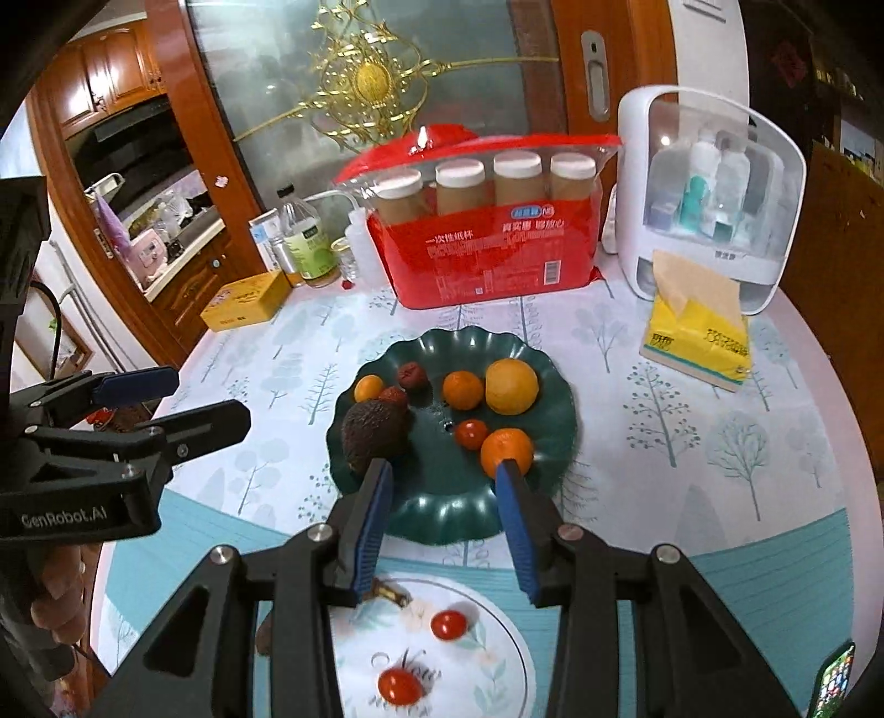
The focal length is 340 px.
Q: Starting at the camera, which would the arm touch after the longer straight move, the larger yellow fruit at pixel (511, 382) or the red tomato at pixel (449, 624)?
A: The larger yellow fruit
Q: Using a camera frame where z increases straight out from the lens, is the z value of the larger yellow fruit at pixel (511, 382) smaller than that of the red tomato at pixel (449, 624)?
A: No
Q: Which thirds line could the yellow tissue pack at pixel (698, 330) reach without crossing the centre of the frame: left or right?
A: Right
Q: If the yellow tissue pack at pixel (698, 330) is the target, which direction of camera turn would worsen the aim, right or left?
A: Left
